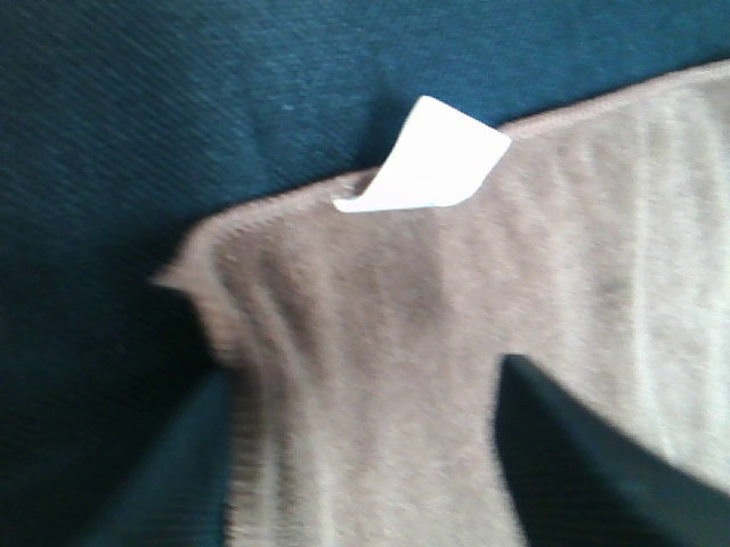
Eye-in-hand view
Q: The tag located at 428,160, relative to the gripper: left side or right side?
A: Easy: right.
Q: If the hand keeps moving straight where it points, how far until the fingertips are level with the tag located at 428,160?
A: 2.4 centimeters.
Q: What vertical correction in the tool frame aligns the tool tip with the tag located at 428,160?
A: Go 4.6 centimeters up.
